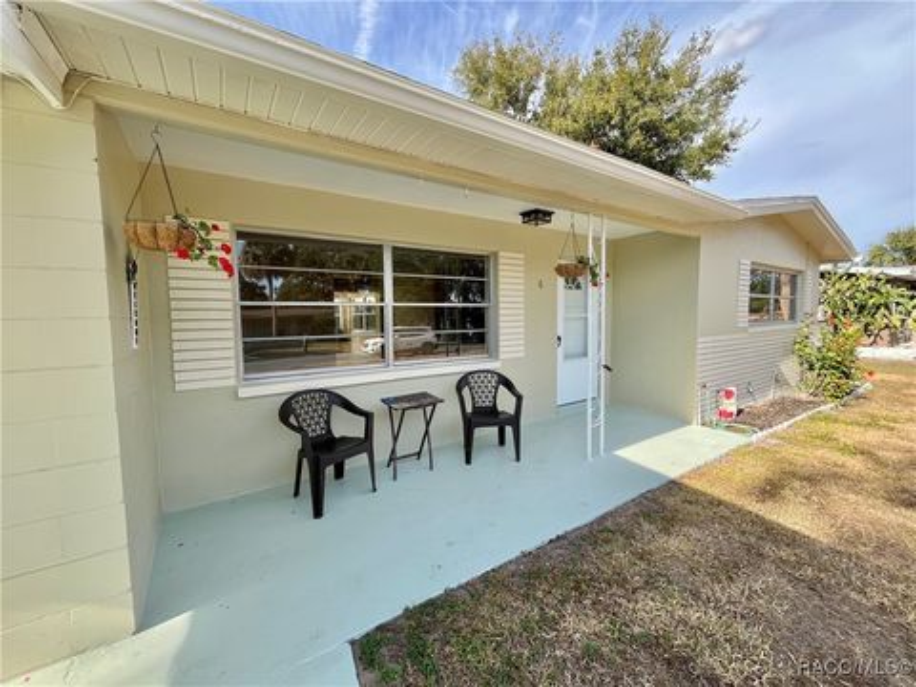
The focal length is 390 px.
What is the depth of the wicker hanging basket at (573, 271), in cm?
404.9
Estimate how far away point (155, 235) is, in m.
2.02
